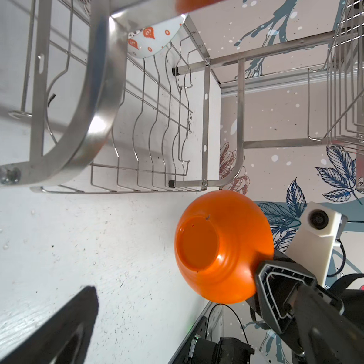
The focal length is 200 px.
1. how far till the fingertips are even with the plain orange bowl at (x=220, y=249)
Depth-wise, along the approach, the plain orange bowl at (x=220, y=249) lies in front of the fingers by 7.0 cm.
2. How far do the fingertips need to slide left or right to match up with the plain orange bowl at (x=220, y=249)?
To be in line with the plain orange bowl at (x=220, y=249), the fingertips should slide 2.3 cm to the right.
